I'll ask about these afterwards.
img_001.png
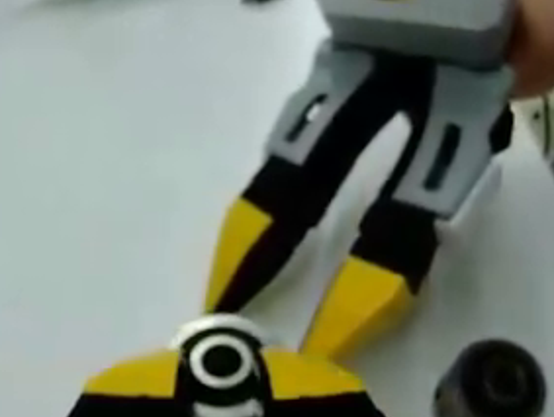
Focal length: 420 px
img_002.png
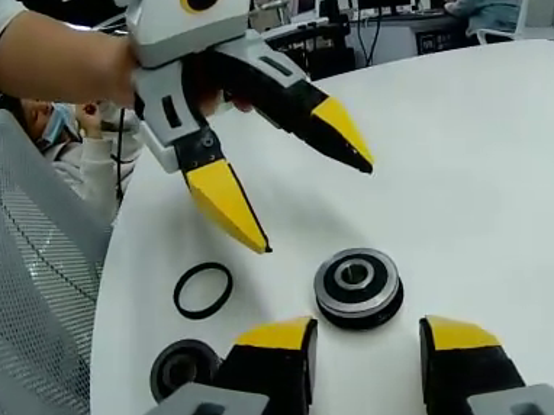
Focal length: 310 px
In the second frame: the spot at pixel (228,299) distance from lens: 17.9 centimetres
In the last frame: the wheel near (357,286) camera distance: 13.4 centimetres
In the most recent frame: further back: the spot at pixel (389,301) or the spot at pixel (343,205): The spot at pixel (343,205)
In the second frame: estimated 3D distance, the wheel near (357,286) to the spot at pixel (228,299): 8.2 centimetres
